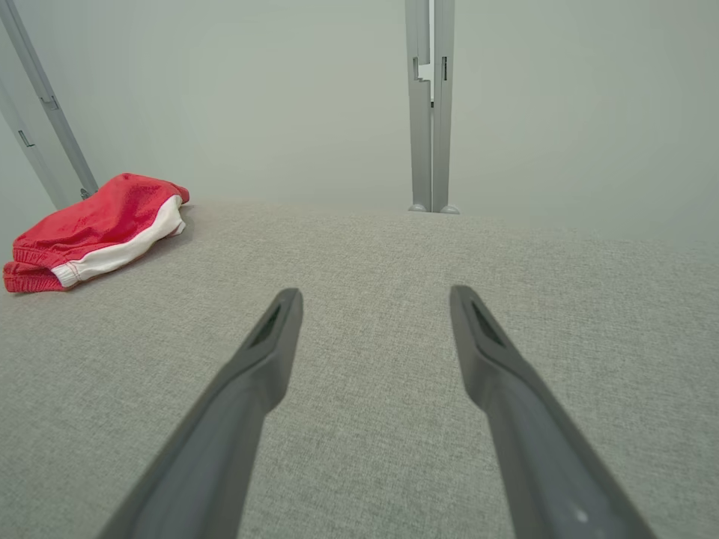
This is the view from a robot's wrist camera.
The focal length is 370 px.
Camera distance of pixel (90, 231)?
About 37.8 centimeters.
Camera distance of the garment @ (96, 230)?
About 37.9 centimeters.
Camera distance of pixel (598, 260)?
About 30.6 centimeters.
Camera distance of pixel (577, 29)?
About 50.9 centimeters.
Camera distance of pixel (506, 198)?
About 67.7 centimeters.
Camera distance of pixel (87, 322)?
About 31.2 centimeters.
